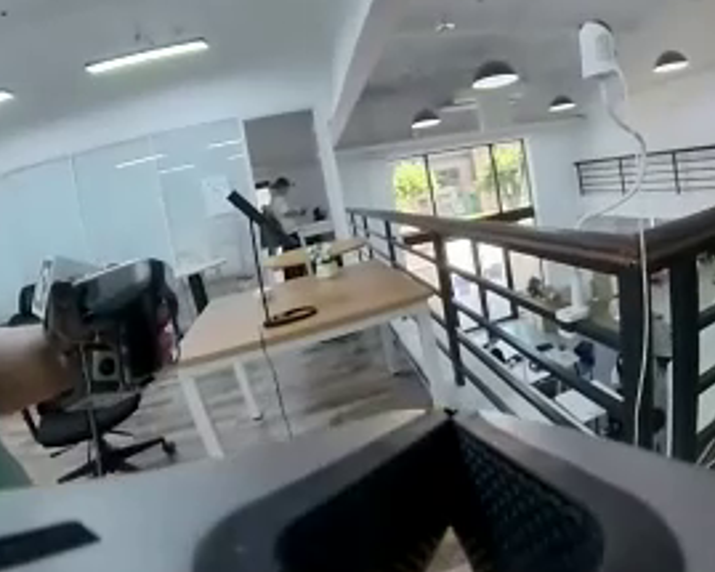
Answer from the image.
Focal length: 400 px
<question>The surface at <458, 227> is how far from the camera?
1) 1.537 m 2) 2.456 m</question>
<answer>1</answer>
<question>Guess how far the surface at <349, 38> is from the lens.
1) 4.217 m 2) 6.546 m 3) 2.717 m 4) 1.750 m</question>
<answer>3</answer>
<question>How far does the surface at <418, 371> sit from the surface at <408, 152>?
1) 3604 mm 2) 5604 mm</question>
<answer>2</answer>
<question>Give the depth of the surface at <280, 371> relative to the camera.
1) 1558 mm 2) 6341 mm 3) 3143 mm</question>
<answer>3</answer>
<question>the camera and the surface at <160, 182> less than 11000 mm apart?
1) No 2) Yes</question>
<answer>2</answer>
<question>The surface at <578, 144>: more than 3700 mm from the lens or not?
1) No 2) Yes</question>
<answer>2</answer>
